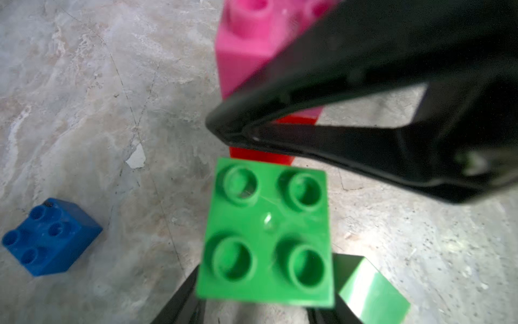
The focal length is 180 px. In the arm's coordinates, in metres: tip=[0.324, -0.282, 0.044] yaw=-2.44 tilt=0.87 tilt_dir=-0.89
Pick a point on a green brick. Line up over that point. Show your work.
Green brick: at (266, 232)
Spot straight below the gripper: (255, 268)
Gap right in the picture ~ 0.000 m
Gap up in the picture ~ 0.013 m
Picture right, in the arm's axes = (cos(yaw), sin(yaw)) = (cos(-2.44), sin(-2.44)) = (-0.764, -0.645)
Picture up, in the arm's axes = (-sin(yaw), cos(yaw)) = (0.645, -0.764)
Move = gap right * picture right + gap up * picture up = 0.000 * (-0.764, -0.645) + 0.013 * (0.645, -0.764) = (0.008, -0.010) m
Goal = tip + move = (0.324, -0.282) + (0.008, -0.010) = (0.332, -0.292) m
Distance to move = sqrt(0.008**2 + (-0.010)**2) = 0.013 m
Already lined up (within 0.02 m)? 0.013 < 0.02, so yes
